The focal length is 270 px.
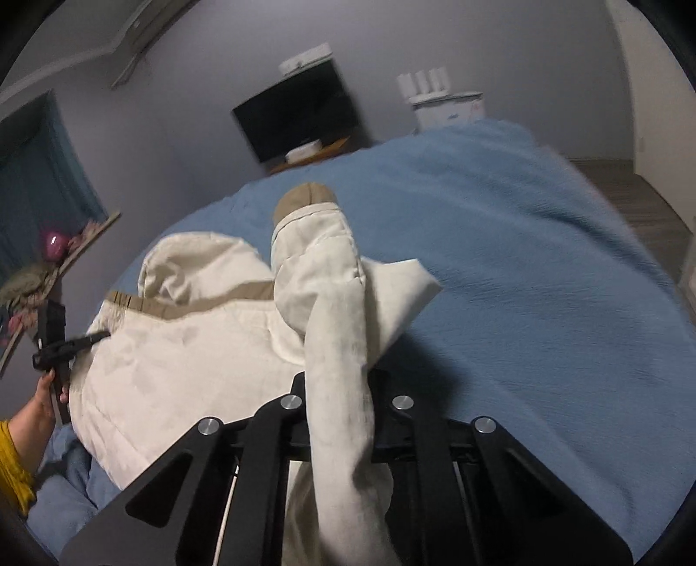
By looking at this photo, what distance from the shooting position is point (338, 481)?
0.062m

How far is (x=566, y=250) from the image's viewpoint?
22.4 centimetres

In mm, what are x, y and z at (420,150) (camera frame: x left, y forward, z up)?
(-176, 584, 320)

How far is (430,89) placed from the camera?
1185mm

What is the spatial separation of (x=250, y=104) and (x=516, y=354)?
1.792 m

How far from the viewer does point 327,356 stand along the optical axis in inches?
3.36

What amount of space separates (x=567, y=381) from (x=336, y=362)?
0.214 meters

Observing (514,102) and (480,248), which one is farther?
(514,102)

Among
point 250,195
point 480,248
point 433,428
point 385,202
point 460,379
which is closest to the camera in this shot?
point 433,428

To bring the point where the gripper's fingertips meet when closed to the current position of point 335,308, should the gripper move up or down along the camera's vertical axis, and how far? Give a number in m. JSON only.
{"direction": "up", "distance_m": 0.027}

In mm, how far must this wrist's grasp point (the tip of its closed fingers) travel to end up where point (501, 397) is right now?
151

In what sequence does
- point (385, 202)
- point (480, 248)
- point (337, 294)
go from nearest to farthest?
point (337, 294) → point (480, 248) → point (385, 202)

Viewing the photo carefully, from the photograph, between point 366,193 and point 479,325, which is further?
point 366,193

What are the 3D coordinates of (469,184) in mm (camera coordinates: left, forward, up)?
(-197, 384, 158)

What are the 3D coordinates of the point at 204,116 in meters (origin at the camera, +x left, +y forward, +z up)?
(1.071, 1.503, 1.234)

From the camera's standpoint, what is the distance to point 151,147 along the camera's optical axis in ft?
5.245

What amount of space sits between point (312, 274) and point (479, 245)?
264 millimetres

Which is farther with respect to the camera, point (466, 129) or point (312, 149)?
point (312, 149)

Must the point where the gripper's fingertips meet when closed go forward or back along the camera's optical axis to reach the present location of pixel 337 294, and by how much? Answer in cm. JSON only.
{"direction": "back", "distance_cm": 3.1}

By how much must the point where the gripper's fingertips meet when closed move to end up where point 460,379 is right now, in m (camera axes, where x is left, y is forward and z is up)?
(-0.090, 0.065, -0.043)

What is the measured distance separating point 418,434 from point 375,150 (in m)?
0.808

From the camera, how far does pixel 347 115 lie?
1320mm

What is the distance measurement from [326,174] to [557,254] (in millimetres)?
650

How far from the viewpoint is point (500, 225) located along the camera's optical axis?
0.972 feet

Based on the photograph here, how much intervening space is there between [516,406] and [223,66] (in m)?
2.168

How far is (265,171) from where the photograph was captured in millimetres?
1750

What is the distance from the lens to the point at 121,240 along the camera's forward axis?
1438 mm
